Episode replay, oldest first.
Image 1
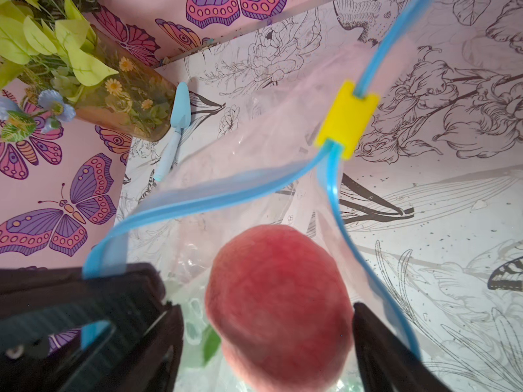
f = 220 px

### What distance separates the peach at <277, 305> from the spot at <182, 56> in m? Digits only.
0.620

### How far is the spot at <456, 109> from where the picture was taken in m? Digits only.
0.216

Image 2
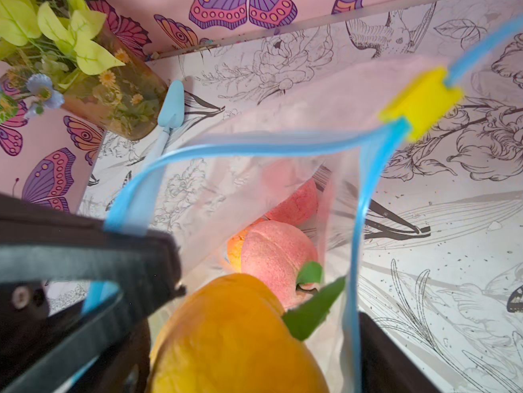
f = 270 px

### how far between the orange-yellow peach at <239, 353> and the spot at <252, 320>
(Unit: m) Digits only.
0.010

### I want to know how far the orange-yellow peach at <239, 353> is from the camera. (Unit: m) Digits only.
0.079

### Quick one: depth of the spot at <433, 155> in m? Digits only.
0.300

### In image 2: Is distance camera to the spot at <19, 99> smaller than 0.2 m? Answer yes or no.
No.

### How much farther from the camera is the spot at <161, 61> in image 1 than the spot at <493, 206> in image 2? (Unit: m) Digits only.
0.344

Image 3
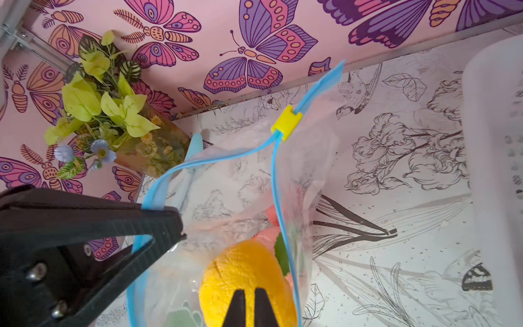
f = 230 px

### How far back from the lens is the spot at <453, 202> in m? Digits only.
0.296

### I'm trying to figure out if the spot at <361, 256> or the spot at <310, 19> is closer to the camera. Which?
spot at <361, 256>

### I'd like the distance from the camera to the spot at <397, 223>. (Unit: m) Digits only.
0.315

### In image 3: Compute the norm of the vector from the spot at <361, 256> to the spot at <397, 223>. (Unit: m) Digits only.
0.062

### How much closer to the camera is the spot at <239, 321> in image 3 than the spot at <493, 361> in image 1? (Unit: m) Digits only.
0.106

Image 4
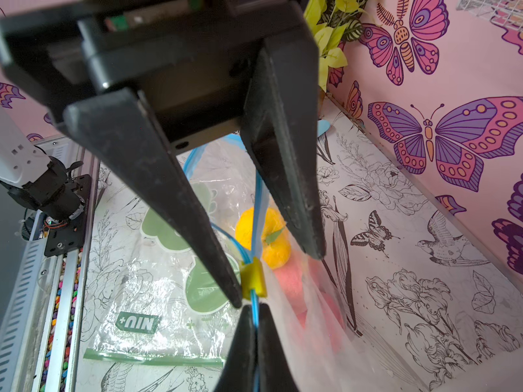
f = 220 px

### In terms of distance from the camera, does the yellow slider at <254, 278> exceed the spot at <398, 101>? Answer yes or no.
No.

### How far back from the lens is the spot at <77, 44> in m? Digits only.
0.063

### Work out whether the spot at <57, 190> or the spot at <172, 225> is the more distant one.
spot at <57, 190>

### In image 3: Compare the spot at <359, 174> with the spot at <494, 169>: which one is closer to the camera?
spot at <494, 169>

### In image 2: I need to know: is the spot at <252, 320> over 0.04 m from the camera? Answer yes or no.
Yes.

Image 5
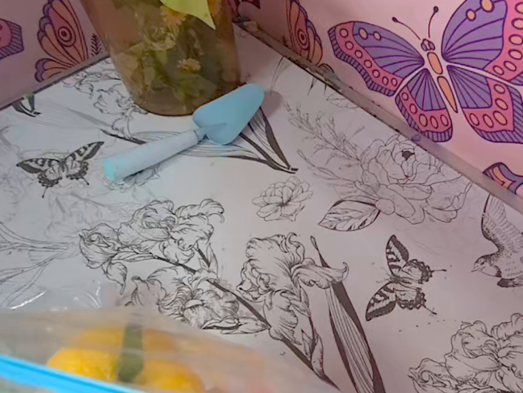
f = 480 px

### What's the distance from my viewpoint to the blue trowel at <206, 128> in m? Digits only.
0.626

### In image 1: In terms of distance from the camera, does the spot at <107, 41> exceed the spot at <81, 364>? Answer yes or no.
Yes.

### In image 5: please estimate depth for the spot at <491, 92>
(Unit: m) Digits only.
0.479

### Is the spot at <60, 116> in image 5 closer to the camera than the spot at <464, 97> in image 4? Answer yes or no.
No.

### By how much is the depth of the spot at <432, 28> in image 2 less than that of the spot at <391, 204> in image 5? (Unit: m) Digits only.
0.185

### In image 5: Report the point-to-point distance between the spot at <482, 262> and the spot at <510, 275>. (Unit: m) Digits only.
0.031

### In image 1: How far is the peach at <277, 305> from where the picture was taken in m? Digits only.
0.084

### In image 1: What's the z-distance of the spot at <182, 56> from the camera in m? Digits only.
0.546

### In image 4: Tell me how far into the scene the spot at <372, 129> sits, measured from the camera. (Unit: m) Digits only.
0.621

